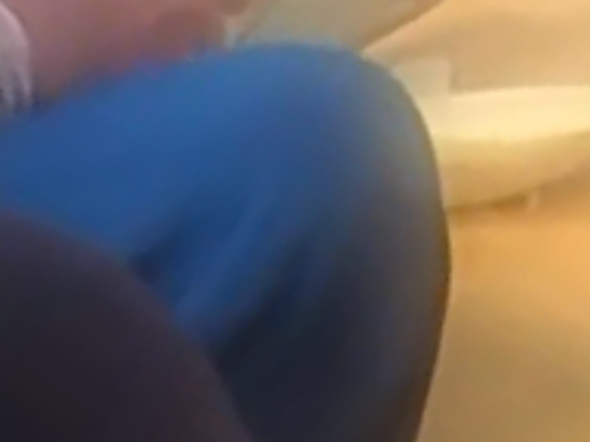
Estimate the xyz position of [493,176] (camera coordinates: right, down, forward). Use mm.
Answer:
(85, -19, 744)

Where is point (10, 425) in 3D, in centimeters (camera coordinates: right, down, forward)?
(-5.6, 4.1, 36.0)

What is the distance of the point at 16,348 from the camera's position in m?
0.35

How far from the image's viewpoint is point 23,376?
35.4 centimetres

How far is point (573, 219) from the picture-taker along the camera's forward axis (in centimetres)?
75.0

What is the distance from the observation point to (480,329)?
0.67 meters

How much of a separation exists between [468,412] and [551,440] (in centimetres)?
3.1

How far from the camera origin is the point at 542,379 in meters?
0.65

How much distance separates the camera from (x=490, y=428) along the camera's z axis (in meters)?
0.62

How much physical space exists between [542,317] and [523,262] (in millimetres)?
47

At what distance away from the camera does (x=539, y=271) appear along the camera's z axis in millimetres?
721

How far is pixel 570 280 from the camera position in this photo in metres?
0.71

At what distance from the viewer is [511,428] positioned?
620 mm

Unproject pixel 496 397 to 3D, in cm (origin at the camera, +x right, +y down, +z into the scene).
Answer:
(7.3, 6.4, 63.7)
